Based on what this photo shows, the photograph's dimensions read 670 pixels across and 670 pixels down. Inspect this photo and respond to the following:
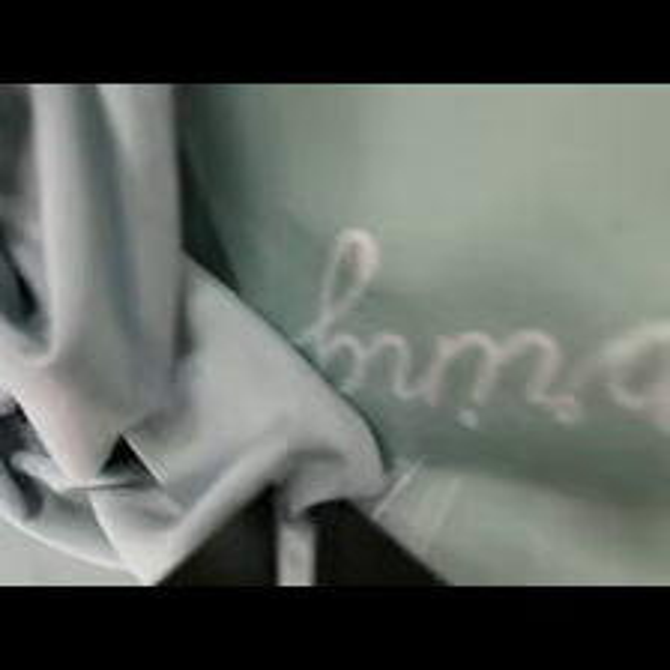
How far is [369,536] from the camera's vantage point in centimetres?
15.3
